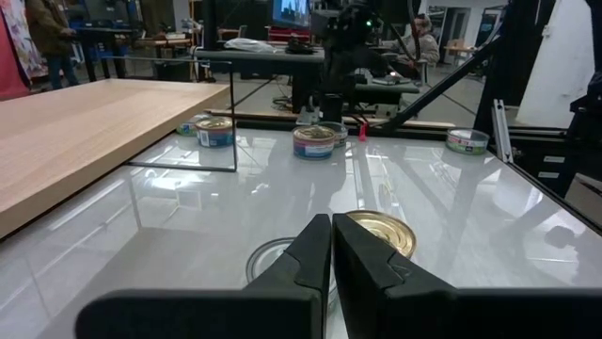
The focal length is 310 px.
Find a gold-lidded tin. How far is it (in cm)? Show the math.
Position in the image: (386, 226)
Edge pixels: (363, 210), (415, 247)
Span in pixels = sqrt((415 - 363)^2 + (247 - 210)^2) = 64 px
True span: about 6.6 cm
Depth = focal length * true span / span in pixels = 310 * 6.6 / 64 = 32.0 cm
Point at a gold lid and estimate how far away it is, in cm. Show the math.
Position in the image: (218, 122)
Edge pixels: (196, 123), (231, 123)
Span in pixels = 231 - 196 = 35 px
True span: about 7.2 cm
Depth = focal length * true span / span in pixels = 310 * 7.2 / 35 = 63.8 cm
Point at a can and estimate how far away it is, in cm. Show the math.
Position in the image: (312, 137)
Edge pixels: (293, 142), (334, 142)
Span in pixels = 334 - 293 = 41 px
True span: about 7.8 cm
Depth = focal length * true span / span in pixels = 310 * 7.8 / 41 = 59.0 cm
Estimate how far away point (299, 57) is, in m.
1.042
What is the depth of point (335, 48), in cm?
54.0
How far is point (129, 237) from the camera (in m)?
0.357
